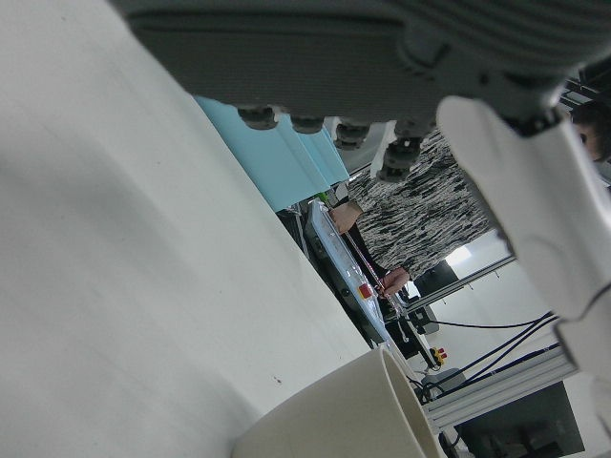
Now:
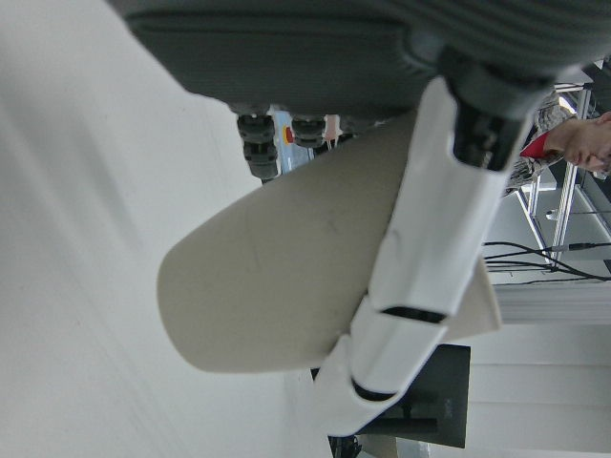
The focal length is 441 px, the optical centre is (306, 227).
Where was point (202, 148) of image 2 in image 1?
[349, 362]
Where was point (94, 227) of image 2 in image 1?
out of view
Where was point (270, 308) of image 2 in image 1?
out of view
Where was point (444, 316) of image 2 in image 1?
on the gripper
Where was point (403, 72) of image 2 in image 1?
on the gripper
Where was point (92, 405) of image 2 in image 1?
out of view
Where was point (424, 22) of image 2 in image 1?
on the gripper
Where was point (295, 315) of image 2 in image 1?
out of view
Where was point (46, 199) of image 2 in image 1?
out of view
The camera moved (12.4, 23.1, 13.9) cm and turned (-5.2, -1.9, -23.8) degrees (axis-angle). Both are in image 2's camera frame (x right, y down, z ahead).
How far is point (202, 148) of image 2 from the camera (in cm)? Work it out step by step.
Same point in image 1: (349, 362)
Lens distortion: small
Without the rotation = (349, 362) rotated by (5.2, 1.9, 23.8) degrees = (313, 329)
Shift in y = 329 - 148 = 181 px
Pixels from centre = 329 - 227 = 102 px
Depth = (focal length × move down - pixels from centre × move ahead) / shift = (441 × 23.1 - 102 × 13.9) / 181 = (10187.1 - 1417.8) / 181 = 8769.3 / 181 = 48.4 cm
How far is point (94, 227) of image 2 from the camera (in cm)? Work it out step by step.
Same point in image 1: out of view, so can't triangulate
Depth by eye ≈ 30.9 cm
